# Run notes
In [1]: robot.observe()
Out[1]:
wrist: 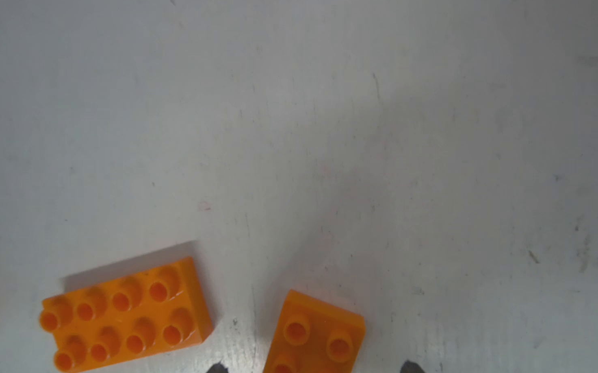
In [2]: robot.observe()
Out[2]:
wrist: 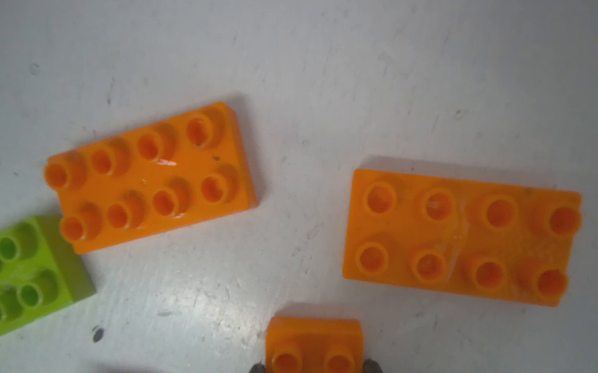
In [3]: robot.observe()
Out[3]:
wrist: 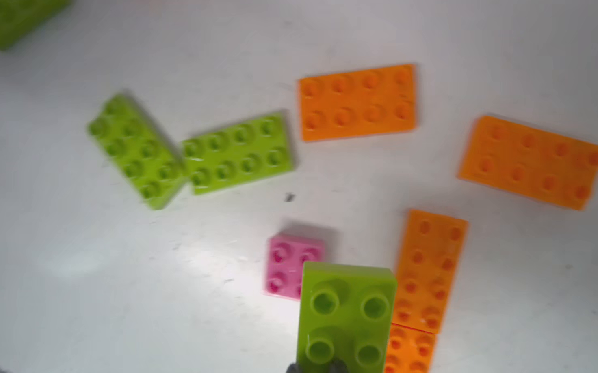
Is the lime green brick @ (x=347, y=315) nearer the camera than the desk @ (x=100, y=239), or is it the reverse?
the lime green brick
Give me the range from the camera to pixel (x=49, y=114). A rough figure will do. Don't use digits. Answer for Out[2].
four inches
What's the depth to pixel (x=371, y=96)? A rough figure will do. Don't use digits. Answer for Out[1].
four inches
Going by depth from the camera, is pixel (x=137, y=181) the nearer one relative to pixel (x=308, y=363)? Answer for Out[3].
no
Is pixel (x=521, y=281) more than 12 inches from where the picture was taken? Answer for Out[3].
no
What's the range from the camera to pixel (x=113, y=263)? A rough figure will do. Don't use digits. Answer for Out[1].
four inches
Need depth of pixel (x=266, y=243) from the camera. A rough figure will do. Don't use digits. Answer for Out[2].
three inches
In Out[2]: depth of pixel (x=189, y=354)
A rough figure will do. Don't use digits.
four inches
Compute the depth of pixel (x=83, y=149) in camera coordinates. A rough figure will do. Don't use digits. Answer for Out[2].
three inches
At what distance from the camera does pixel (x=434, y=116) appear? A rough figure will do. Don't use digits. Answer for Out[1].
four inches
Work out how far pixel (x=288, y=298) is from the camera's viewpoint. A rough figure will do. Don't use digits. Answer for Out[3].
six inches
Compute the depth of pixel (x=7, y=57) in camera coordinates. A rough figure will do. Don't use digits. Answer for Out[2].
four inches
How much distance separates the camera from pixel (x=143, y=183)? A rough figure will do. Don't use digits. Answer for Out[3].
six inches
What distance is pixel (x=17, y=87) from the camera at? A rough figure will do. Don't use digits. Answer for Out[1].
four inches
